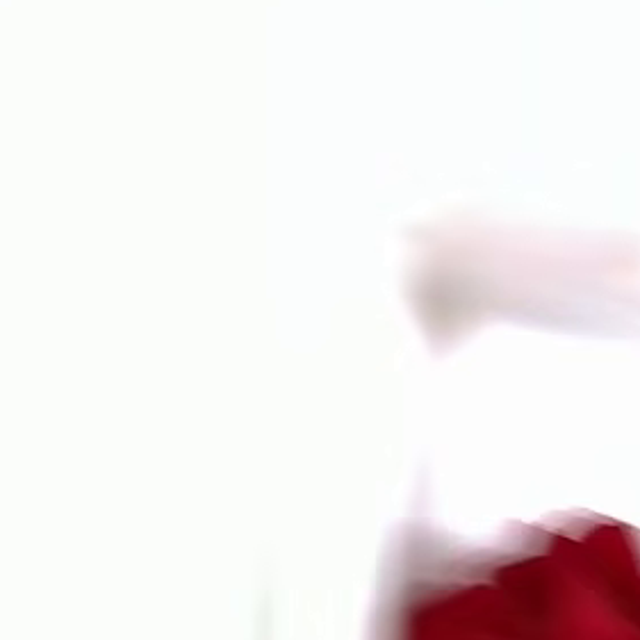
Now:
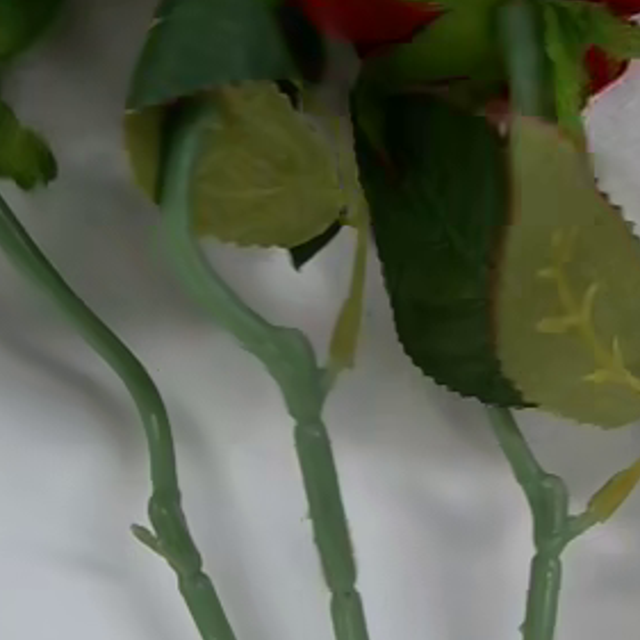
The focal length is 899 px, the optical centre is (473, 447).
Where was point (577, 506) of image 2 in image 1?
out of view
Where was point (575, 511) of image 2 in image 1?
out of view
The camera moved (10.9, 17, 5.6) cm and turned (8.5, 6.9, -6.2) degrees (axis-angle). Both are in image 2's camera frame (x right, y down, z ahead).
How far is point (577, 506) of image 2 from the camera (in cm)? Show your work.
In image 1: out of view, so can't triangulate
Estimated depth ≈ 18.5 cm
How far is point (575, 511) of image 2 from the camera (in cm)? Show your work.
In image 1: out of view, so can't triangulate
Estimated depth ≈ 18.4 cm
